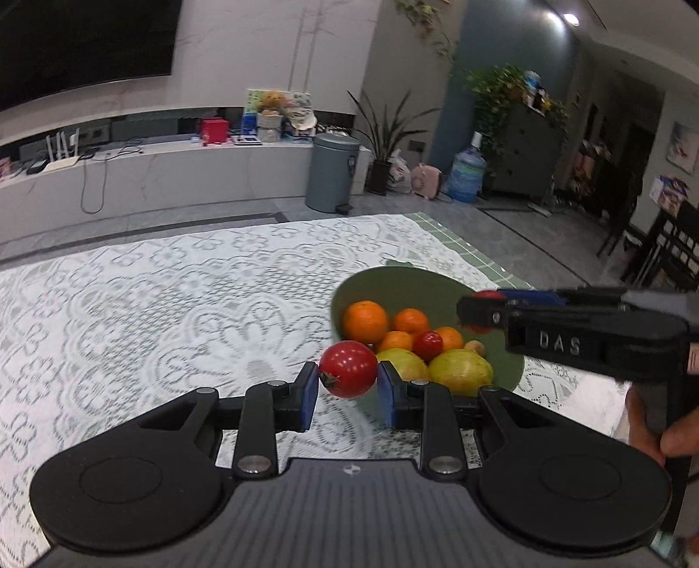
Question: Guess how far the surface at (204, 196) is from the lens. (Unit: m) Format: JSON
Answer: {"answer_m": 1.55}

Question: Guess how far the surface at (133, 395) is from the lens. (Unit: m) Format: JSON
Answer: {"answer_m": 0.25}

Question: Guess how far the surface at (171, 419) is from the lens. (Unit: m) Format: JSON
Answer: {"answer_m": 0.08}

